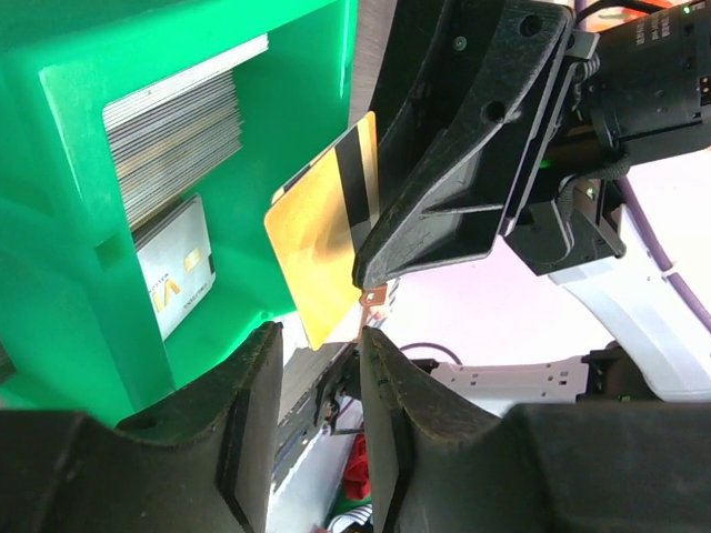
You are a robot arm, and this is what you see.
Does the end effector need a leftward or rightward shift to align with the green bin at pixel 23,100?
left
Which is closest to the gripper fingers — the white card at pixel 179,268 or the gold card at pixel 317,238?
gold card
